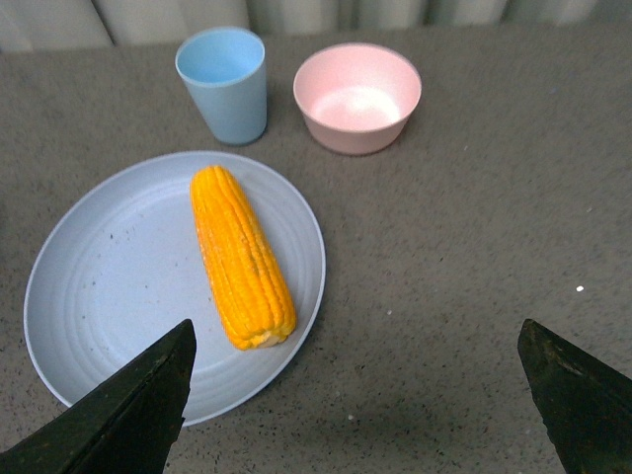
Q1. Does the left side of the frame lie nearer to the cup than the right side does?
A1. yes

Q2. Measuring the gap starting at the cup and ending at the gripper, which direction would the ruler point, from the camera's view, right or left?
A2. right

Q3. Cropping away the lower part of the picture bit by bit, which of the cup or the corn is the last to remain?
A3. the cup

